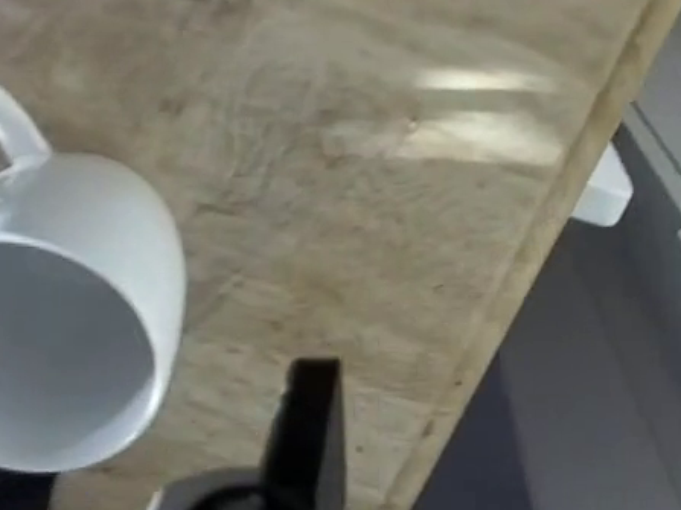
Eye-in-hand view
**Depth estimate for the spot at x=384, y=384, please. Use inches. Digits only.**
20.3

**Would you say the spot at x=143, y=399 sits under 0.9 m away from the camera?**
yes

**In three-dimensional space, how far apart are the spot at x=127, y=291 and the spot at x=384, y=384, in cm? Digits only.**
17.7

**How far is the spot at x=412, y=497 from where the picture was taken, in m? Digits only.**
0.555

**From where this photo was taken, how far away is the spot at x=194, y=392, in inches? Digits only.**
20.4

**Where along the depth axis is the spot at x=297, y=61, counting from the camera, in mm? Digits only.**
445

